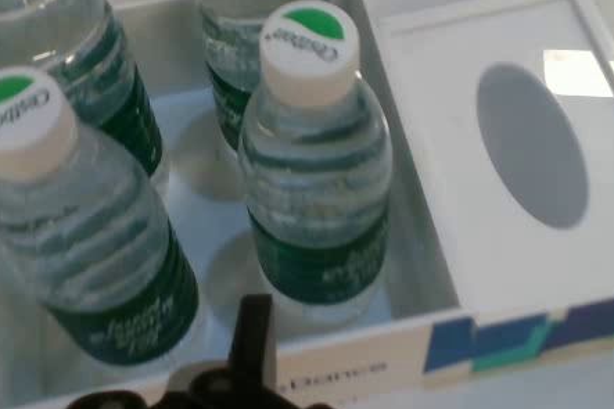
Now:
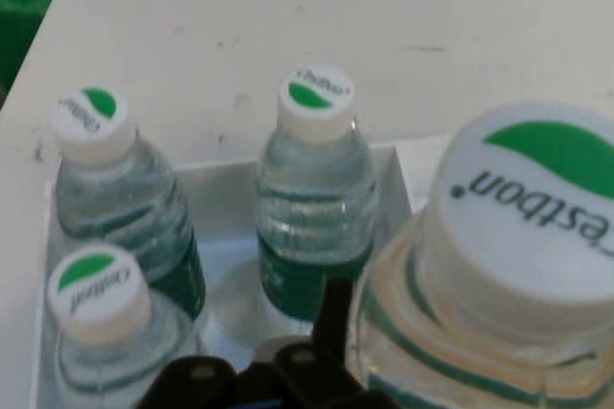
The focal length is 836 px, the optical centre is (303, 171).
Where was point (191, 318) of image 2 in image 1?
[147, 169]
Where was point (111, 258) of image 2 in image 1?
[29, 81]
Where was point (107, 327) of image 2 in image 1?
[28, 154]
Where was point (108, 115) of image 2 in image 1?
out of view
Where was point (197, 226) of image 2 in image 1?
[148, 78]
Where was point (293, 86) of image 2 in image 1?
out of view
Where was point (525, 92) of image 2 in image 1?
out of view
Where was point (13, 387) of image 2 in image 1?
out of view
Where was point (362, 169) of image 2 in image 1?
out of view
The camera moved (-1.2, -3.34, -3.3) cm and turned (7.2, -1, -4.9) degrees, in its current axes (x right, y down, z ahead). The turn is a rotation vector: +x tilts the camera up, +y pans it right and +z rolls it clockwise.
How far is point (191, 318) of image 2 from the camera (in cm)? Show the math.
In image 1: (147, 169)
Lens distortion: small
Corrected for the turn = (147, 169) rotated by (-7.2, 1, 4.9) degrees = (157, 261)
Disparity in y = 261 - 318 = -57 px
Pixels from centre = 261 - 171 = 90 px
Depth = (focal length · move down - pixels from centre · move ahead) / disparity = (836 · (-3.34) - 90 · (-3.3)) / (-57) = (-2792.24 - (-297)) / (-57) = -2495.24 / (-57) = 43.8 cm
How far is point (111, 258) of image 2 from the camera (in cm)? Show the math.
In image 1: (29, 81)
Lens distortion: small
Corrected for the turn = (29, 81) rotated by (-7.2, 1, 4.9) degrees = (51, 164)
Disparity in y = 164 - 258 = -94 px
Pixels from centre = 164 - 171 = -7 px
Depth = (focal length · move down - pixels from centre · move ahead) / disparity = (836 · (-3.34) - (-7) · (-3.3)) / (-94) = (-2792.24 - 23.1) / (-94) = -2815.34 / (-94) = 30.0 cm
